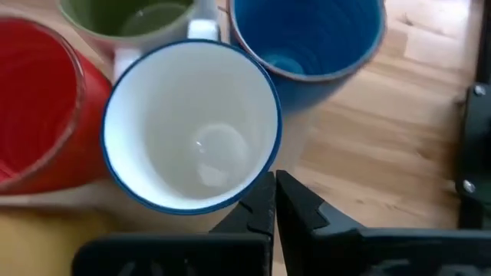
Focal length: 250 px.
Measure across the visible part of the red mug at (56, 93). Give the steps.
Physical size ≈ 8.2 cm
Opposite edges: (56, 31), (56, 189)
Size in pixels = 189 - 31 = 158 px
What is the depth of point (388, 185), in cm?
26.6
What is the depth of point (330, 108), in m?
0.280
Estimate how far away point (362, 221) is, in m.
0.258
